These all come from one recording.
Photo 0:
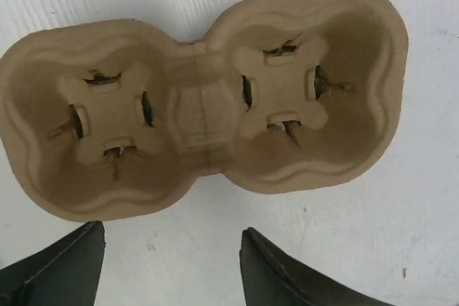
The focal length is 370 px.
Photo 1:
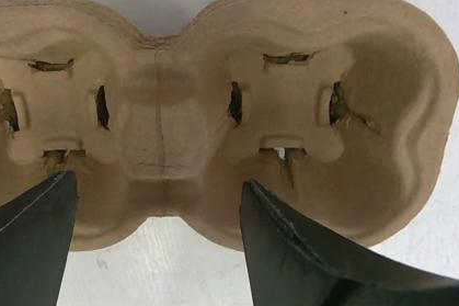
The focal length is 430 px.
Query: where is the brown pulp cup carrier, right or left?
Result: right
